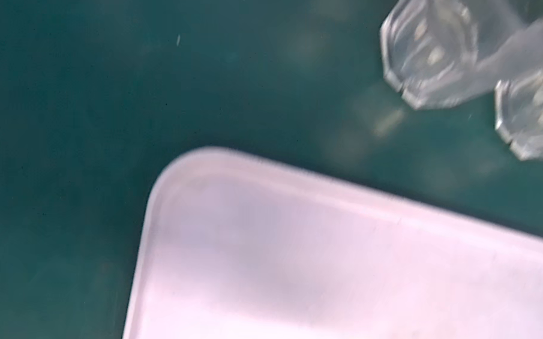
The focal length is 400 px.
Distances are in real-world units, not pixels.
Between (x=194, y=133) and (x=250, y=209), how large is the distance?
0.156ft

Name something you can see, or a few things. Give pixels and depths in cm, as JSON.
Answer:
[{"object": "lilac-pink tray", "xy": [386, 284], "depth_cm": 23.2}]

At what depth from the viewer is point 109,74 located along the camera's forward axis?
219mm

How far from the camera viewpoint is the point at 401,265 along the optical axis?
23.6 centimetres

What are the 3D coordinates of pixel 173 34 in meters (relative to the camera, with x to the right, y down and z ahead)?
(-0.051, -0.062, 0.230)

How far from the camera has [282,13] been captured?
0.811 ft

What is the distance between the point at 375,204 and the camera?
0.237 metres

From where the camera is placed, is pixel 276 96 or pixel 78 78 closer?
pixel 78 78

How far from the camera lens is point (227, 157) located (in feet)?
0.721

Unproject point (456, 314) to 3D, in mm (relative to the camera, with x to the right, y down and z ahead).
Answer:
(116, 84, 239)

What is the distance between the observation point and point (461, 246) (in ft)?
0.813

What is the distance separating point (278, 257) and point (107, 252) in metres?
0.089

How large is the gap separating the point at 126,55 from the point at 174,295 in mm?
117

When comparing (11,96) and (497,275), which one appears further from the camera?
(497,275)

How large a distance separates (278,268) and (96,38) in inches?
5.62

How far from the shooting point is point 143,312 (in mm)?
196

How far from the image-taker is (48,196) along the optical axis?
200 mm

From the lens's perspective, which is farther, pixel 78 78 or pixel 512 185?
pixel 512 185
